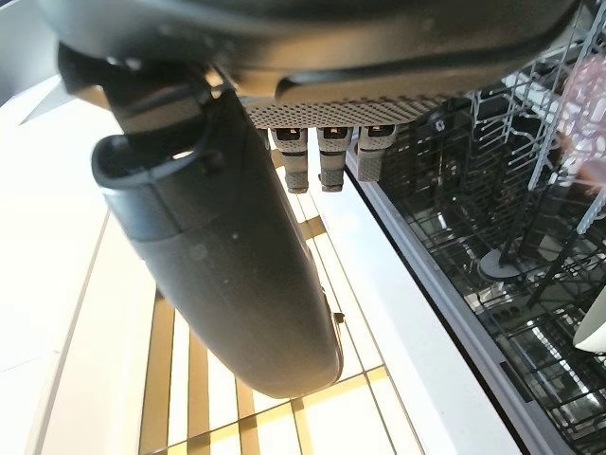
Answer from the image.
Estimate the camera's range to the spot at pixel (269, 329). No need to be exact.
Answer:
Depth: 65 millimetres.
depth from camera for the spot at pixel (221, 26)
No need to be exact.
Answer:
It's roughly 39 millimetres from the lens.
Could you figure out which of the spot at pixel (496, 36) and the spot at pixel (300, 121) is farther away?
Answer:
The more distant is the spot at pixel (300, 121).
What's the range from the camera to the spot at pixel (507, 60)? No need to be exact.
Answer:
50 millimetres.
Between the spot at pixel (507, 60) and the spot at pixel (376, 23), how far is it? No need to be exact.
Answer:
It's about 26 millimetres.
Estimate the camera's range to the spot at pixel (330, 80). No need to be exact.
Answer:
53 millimetres or so.
